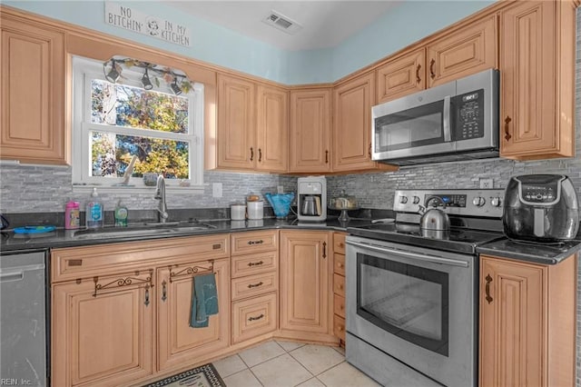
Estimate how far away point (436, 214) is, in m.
1.694
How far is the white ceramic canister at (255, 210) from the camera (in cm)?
266.6
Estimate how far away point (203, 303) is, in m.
1.875
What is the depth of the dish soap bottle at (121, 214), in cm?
211.7
